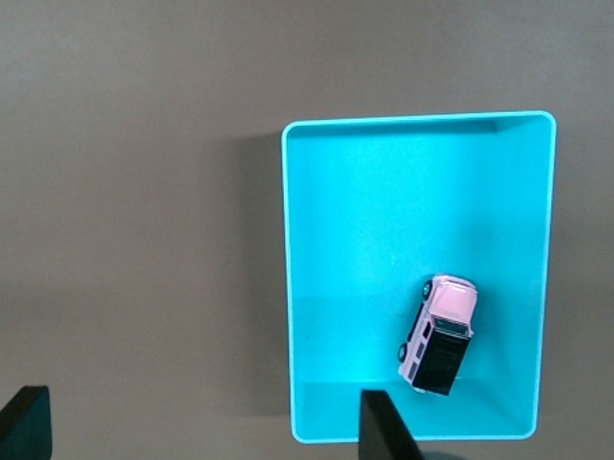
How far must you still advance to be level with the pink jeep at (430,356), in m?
0.371 m more.
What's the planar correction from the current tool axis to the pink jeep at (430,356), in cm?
It's 20.8 cm right and 13.8 cm down in the gripper's frame.
